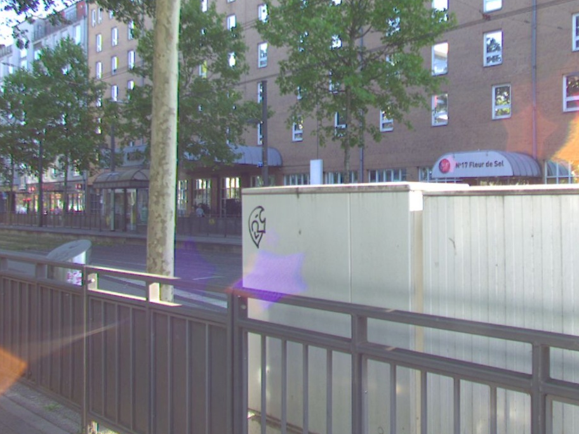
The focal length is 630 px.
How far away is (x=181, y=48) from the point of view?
4.43 meters

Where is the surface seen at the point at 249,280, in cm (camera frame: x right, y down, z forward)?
(-87, 138, 1447)

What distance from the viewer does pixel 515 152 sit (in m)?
30.6

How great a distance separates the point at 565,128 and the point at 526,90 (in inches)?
110

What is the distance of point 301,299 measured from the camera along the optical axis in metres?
11.0

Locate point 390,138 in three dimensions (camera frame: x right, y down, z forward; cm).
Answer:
(593, -447, 3672)

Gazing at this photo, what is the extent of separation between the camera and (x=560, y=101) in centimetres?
2876

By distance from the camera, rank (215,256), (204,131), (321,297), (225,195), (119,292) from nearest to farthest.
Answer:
(119,292)
(321,297)
(215,256)
(204,131)
(225,195)

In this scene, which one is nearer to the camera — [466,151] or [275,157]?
[466,151]

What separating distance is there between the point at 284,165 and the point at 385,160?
30.8ft

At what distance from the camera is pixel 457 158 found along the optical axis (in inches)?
1179

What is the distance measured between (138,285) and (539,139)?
78.2 ft

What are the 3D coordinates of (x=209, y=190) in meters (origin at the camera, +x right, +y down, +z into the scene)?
(-6.23, -2.11, 51.34)

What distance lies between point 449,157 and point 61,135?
84.8ft

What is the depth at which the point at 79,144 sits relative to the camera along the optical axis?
126ft

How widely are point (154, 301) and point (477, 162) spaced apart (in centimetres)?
2232

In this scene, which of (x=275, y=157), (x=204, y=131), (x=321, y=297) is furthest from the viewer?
(x=275, y=157)

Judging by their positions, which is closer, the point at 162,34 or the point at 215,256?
the point at 162,34

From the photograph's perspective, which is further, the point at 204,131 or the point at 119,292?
the point at 204,131

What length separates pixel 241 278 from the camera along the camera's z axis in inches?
575

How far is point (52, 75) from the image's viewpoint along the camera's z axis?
3998cm

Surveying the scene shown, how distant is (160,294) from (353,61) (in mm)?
13970

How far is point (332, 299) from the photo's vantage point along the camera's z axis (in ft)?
36.1
